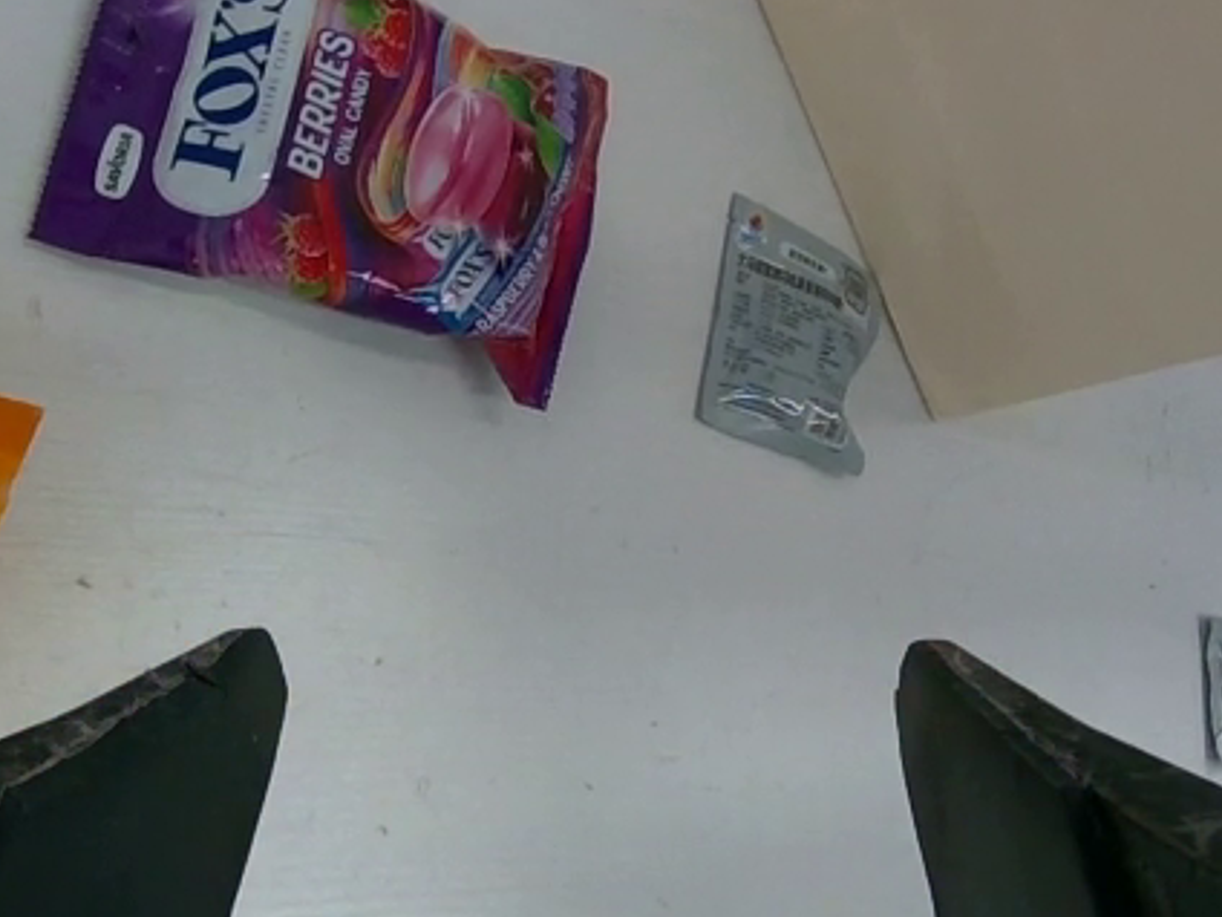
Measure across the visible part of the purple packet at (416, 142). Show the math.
Physical size: about 16.9 cm
Endpoints: (93, 33), (593, 202)
Size in pixels = sqrt((593 - 93)^2 + (202 - 33)^2) = 528 px
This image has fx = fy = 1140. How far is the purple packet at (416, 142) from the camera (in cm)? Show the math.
Depth = focal length * physical size / size in pixels = 1140 * 16.9 / 528 = 36.5 cm
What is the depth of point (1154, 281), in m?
0.462
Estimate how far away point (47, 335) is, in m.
0.331
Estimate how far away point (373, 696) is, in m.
0.376
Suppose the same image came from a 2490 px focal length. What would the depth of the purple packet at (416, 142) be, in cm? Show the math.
Depth = focal length * physical size / size in pixels = 2490 * 16.9 / 528 = 79.7 cm
